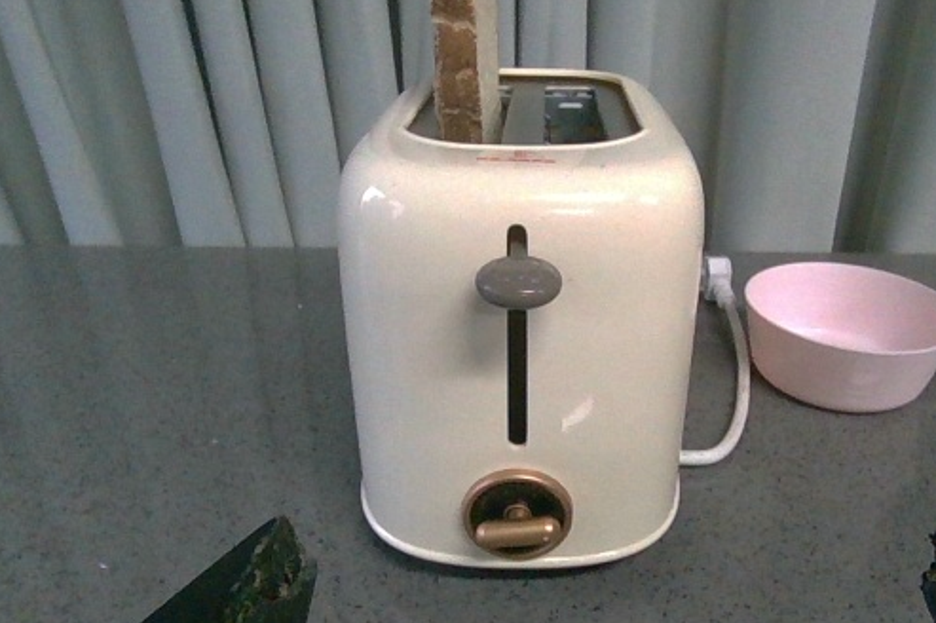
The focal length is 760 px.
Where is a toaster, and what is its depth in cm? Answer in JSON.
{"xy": [519, 272], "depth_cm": 21.0}
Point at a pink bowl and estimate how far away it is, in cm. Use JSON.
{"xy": [876, 329], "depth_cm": 46.8}
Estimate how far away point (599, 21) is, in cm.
52.8
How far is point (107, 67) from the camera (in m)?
0.561
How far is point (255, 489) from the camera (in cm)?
34.9
